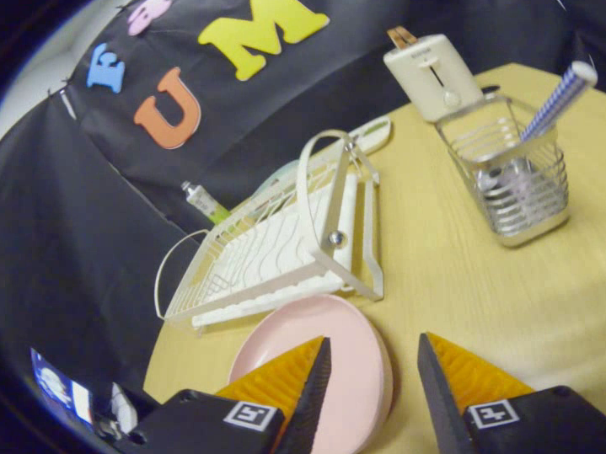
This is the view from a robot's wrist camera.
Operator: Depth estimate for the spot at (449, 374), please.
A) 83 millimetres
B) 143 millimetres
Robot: A
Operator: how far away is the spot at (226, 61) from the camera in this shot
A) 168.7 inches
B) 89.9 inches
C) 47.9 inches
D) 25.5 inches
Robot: D
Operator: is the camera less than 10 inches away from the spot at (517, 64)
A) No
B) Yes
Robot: A
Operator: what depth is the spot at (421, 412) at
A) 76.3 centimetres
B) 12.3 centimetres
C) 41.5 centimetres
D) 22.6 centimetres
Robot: B
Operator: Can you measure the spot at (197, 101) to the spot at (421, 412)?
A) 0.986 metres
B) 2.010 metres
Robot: A
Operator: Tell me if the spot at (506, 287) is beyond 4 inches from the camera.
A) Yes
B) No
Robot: A
